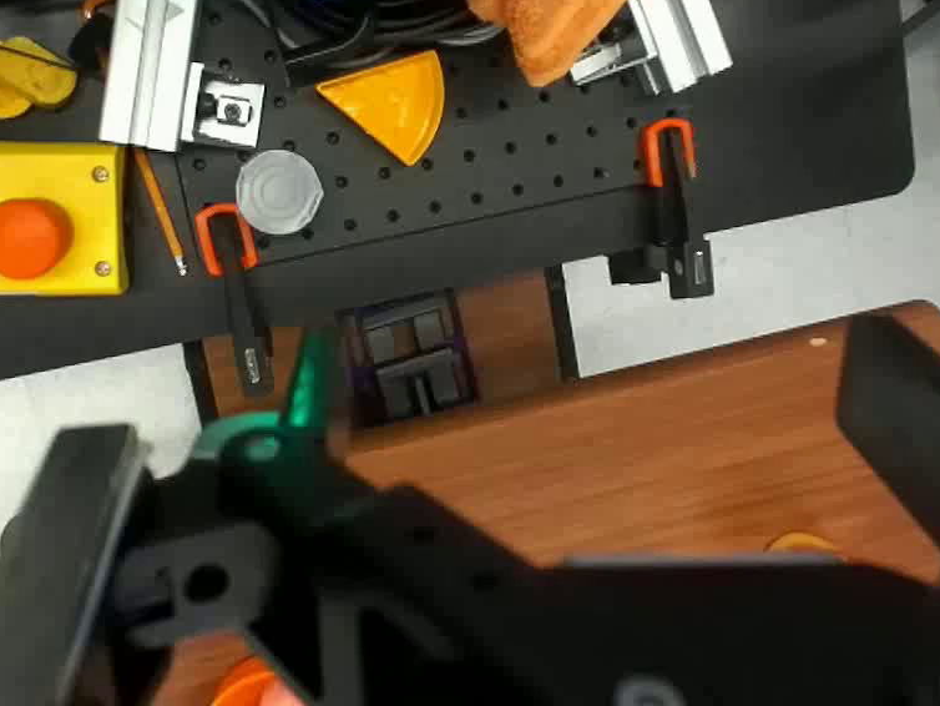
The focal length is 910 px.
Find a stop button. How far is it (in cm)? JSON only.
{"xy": [25, 237], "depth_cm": 44.3}
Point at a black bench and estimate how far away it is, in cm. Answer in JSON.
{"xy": [509, 220], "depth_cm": 53.0}
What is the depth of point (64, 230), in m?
0.455
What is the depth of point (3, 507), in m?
1.209
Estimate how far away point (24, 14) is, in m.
0.475
